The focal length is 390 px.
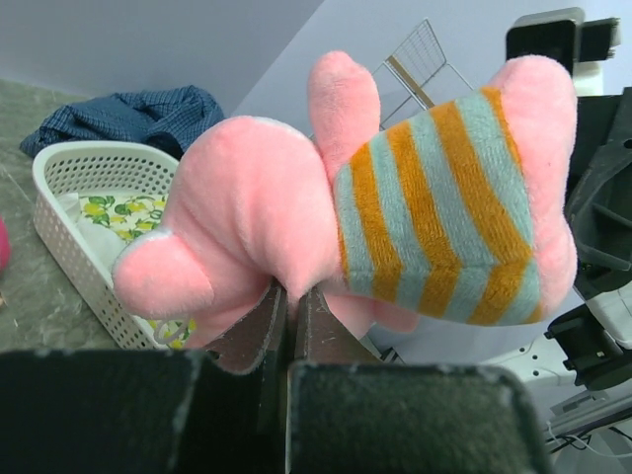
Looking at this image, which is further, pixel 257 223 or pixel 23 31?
pixel 23 31

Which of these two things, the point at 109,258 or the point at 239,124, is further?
the point at 109,258

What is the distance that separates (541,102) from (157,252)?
13.1 cm

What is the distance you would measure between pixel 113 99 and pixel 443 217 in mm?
753

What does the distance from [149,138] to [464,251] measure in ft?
2.172

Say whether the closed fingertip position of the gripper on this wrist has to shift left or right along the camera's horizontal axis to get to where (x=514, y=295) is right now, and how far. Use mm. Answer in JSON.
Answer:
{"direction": "right", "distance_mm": 68}

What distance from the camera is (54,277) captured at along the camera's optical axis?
442mm

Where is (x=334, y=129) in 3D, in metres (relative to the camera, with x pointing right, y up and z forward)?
(0.007, 0.039, 0.137)

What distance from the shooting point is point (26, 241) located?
1.461 feet

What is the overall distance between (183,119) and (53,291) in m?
0.415

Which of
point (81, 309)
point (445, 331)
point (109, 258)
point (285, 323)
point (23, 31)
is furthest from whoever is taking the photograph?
point (445, 331)

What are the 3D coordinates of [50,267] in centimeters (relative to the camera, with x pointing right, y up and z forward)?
(-30.8, -3.2, 44.7)

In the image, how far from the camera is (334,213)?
0.438 ft

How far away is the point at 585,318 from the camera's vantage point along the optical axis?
513 millimetres

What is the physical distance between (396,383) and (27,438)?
3.0 cm

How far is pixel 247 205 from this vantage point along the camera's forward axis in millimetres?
125

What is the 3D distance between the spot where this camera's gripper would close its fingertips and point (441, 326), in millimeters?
774

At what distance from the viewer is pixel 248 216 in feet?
0.411

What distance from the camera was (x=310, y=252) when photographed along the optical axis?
0.123 meters

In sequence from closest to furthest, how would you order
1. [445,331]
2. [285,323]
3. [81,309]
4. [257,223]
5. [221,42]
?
[285,323], [257,223], [81,309], [221,42], [445,331]

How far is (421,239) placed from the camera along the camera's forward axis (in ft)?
0.411

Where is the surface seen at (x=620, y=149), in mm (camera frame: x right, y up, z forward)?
(159, 47, 198)

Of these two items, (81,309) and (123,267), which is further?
(81,309)

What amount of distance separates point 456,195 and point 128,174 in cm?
56.2

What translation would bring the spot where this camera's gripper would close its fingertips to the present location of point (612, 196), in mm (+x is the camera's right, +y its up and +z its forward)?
(167, 41, 57)

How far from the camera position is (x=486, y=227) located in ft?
0.380

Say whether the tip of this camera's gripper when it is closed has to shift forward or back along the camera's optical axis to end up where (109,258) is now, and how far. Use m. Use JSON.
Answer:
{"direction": "forward", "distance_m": 0.262}
